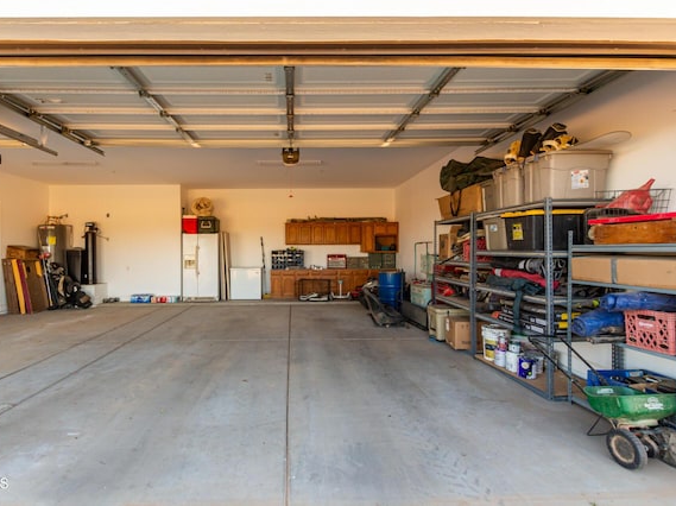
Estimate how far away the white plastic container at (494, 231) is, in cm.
362.3
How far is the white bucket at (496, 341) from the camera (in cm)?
364.3
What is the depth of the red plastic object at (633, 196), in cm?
249.2
